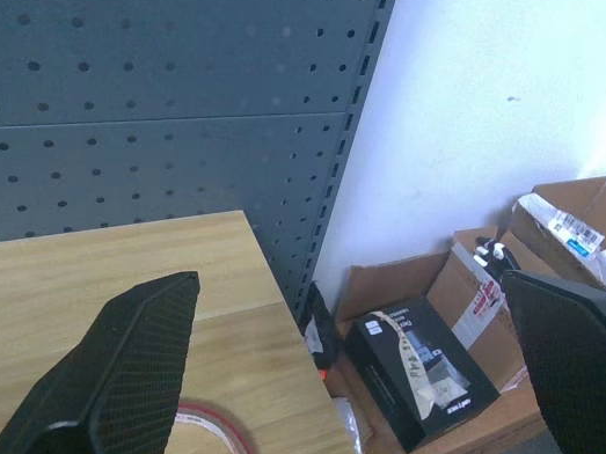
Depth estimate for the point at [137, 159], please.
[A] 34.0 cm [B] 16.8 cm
[A]

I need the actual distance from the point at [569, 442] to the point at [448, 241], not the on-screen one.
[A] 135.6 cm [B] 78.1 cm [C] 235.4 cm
[B]

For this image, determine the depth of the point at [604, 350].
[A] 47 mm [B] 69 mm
[B]

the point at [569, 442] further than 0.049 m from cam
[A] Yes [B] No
[A]

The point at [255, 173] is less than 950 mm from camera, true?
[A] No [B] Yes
[B]

